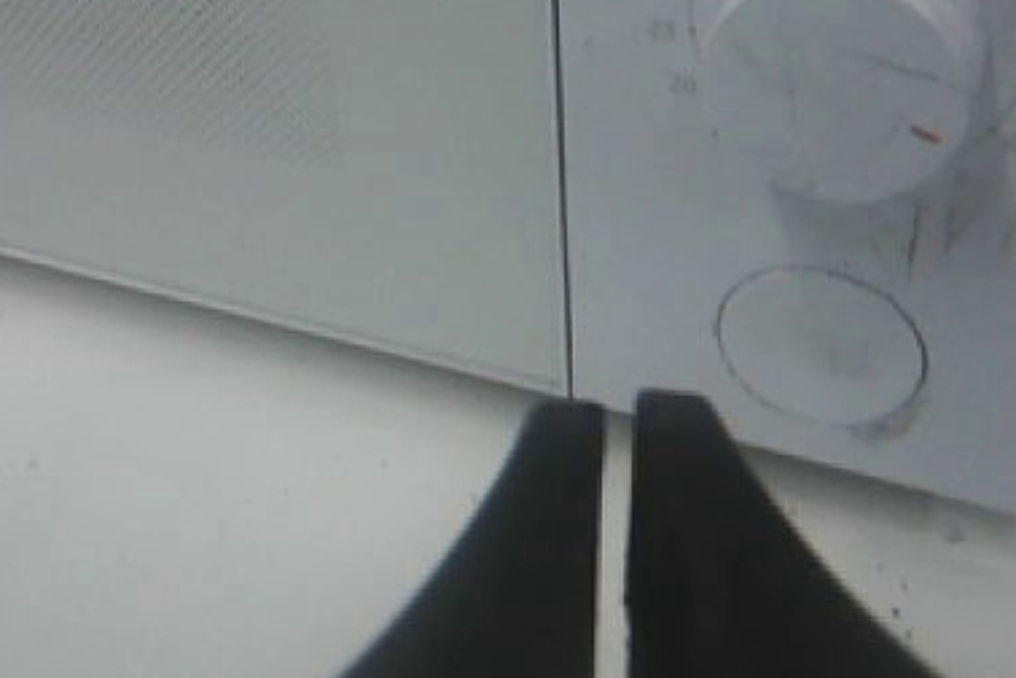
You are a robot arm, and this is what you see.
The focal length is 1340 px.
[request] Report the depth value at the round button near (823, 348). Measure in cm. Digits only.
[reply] 22.8
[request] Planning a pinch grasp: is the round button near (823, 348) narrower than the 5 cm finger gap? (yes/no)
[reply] yes
